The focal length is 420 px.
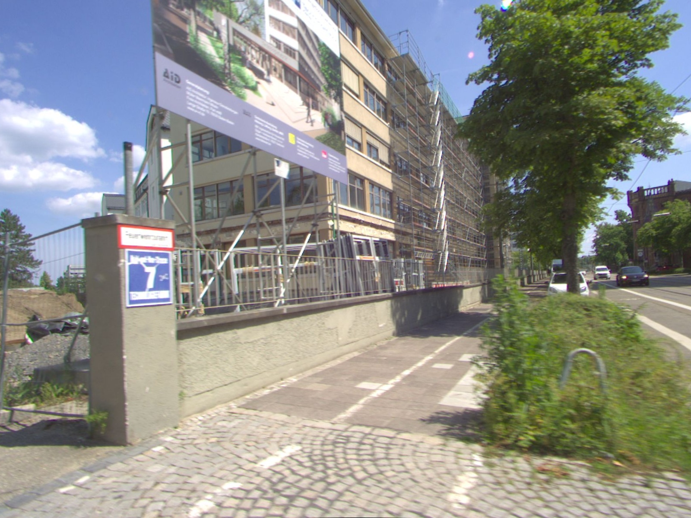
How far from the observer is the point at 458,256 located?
50.9 metres

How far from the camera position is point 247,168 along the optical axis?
24.6 ft

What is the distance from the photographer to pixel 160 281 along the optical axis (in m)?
4.07

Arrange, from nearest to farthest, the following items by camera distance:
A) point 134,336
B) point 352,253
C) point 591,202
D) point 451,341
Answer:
point 134,336
point 451,341
point 352,253
point 591,202

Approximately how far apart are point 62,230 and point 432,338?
736cm

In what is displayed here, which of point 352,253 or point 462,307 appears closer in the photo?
point 352,253

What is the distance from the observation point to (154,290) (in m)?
4.03

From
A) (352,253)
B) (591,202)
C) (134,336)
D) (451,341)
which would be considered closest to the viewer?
(134,336)

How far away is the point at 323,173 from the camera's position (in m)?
8.50

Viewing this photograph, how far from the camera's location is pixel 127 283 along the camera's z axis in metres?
3.79

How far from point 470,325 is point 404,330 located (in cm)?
262

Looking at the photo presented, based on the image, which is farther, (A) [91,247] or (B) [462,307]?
(B) [462,307]

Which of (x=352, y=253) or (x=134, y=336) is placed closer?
(x=134, y=336)

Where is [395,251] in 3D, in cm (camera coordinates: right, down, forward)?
(434, -62, 3658)

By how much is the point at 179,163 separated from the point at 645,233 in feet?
274

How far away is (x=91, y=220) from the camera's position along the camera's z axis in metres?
3.88

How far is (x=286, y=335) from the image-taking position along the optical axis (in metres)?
6.07

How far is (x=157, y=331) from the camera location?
4019 mm

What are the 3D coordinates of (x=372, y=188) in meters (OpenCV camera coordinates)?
(2.20, -5.58, 34.92)

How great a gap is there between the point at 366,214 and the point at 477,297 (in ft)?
44.0

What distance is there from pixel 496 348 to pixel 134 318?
6491mm

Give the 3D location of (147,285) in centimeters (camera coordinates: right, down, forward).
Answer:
(-181, 24, 393)

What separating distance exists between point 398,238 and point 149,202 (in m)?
46.8
